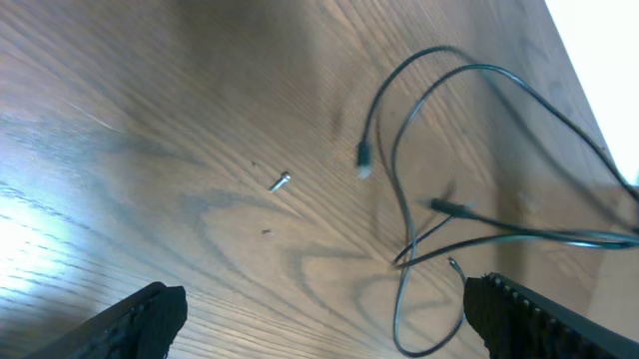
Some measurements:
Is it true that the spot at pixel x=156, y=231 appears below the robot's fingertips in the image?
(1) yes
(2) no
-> 2
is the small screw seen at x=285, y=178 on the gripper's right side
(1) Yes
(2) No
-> 2
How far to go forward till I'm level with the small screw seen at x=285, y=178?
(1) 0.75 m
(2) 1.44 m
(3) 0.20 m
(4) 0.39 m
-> 3
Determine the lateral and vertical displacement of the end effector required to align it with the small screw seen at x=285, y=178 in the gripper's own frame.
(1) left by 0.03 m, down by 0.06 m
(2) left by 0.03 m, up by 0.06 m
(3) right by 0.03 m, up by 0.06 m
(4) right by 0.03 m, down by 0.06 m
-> 1
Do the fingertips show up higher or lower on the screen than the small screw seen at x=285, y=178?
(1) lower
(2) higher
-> 1
